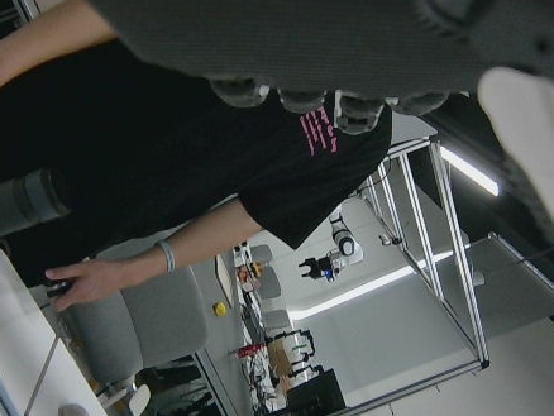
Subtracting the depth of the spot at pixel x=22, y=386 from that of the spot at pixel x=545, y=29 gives -90.7 cm.
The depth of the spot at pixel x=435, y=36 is 9.2 cm.
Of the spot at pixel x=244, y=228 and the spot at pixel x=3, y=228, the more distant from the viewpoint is the spot at pixel x=244, y=228.
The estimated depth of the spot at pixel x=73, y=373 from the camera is 120.5 cm.
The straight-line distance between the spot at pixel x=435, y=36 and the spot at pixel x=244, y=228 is 117.2 cm.
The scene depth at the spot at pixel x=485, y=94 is 13.0 cm.
